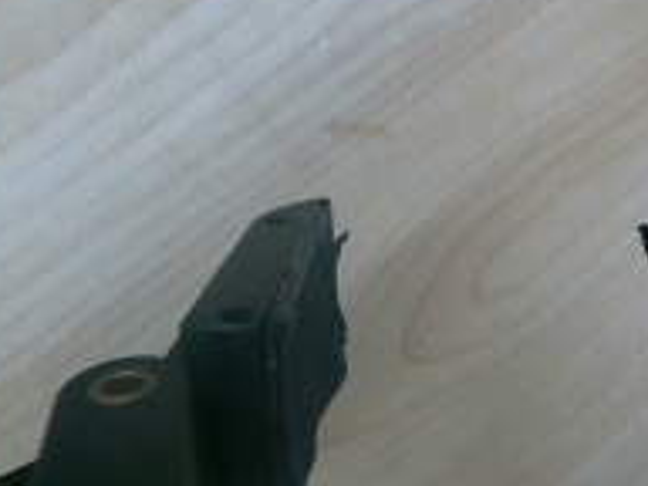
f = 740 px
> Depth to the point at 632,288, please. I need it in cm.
16.7 cm
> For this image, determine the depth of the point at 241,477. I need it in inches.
3.3 in
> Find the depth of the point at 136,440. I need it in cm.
7.0 cm
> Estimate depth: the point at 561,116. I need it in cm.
17.3 cm
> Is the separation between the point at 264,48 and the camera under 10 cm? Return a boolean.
False
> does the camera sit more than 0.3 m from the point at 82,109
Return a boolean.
False
